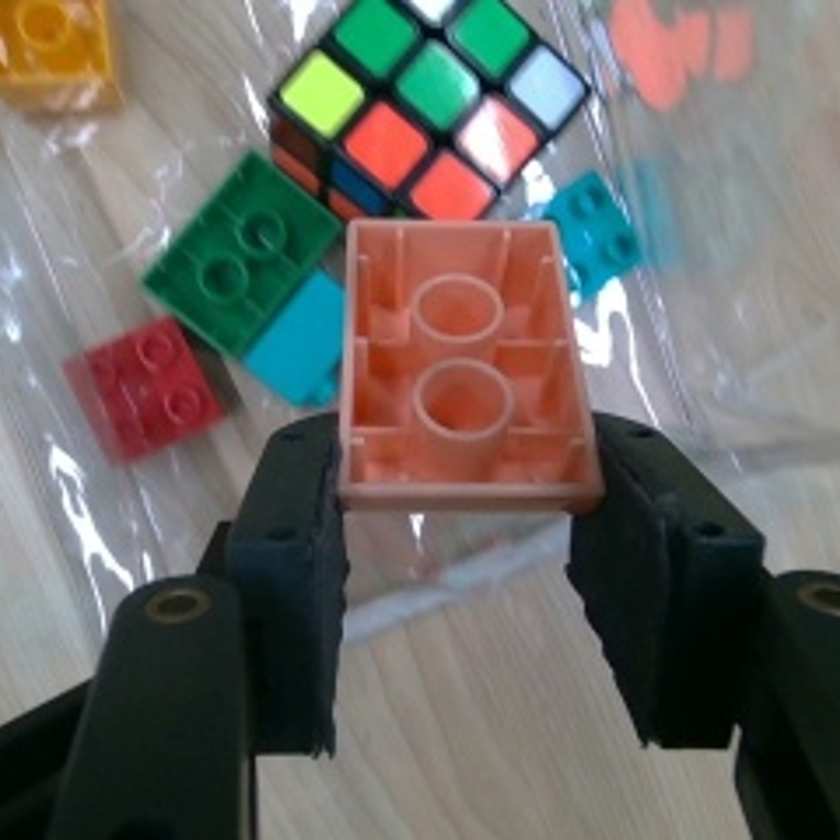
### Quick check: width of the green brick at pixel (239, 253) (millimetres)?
~33 mm.

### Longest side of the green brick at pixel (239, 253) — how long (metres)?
~0.05 m.

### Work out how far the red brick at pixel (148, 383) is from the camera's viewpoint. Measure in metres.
~0.20 m.

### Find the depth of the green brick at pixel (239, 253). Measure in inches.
~8 in.

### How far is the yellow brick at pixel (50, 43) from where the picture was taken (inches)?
~8 in.

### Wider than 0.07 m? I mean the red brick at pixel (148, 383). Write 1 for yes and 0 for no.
0

